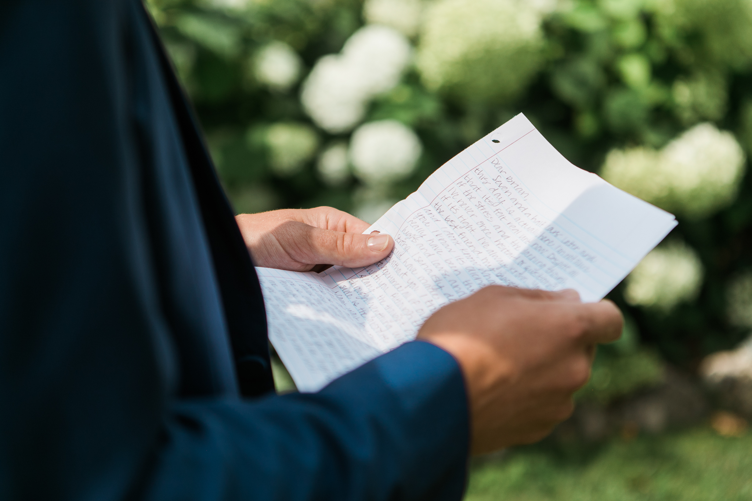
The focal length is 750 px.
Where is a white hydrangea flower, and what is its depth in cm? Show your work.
Pixel: (682, 171)
Edge pixels: (602, 175), (742, 168)
Size in pixels = sqrt((742 - 602)^2 + (175 - 168)^2) = 140 px
True size ≈ 16.0 cm
Distance from the camera = focal length * true size / size in pixels = 750 * 16.0 / 140 = 85.7 cm
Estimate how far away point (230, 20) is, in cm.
77.1
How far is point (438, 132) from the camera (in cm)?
86.1
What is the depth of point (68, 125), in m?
0.26
